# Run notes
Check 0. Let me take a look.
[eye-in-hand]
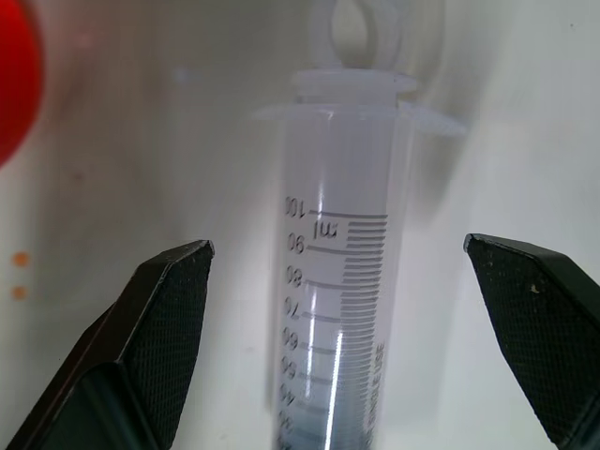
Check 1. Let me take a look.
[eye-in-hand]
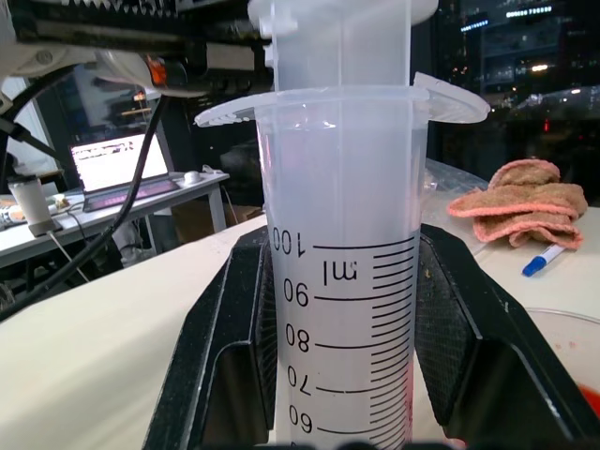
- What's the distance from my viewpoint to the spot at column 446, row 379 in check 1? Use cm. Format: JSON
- {"result_cm": 6.6}
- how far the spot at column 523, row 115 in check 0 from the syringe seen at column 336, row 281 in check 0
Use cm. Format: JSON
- {"result_cm": 8.7}
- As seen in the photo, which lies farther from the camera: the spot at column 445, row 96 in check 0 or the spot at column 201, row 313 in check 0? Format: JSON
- {"result": "spot at column 445, row 96 in check 0"}
